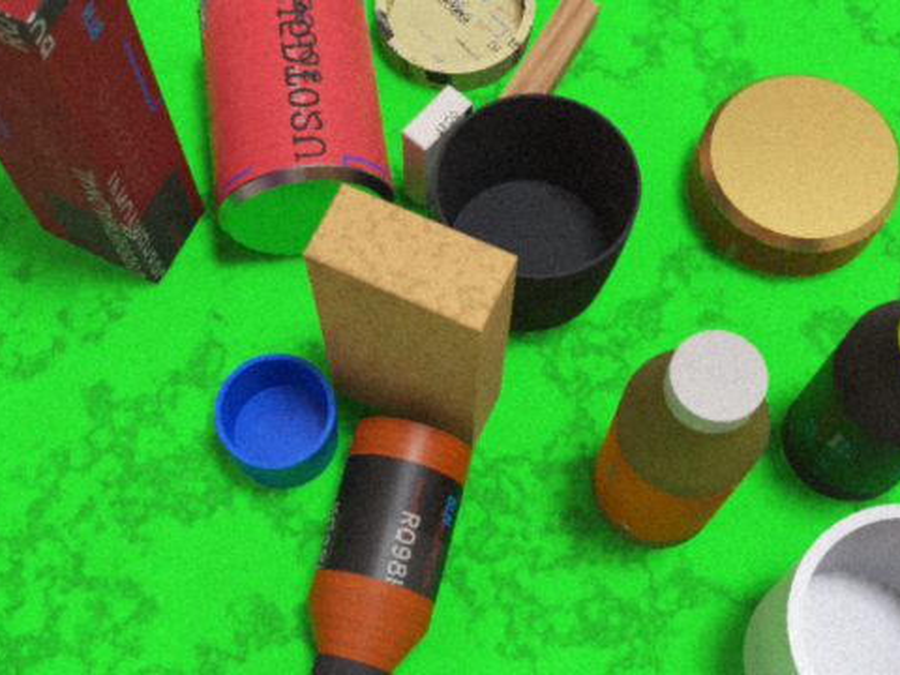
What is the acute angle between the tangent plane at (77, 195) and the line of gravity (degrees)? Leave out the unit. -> 0
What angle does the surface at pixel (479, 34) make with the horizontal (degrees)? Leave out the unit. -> 0
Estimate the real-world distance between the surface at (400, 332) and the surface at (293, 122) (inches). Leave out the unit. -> 4.5
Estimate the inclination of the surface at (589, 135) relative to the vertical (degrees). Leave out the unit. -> 3
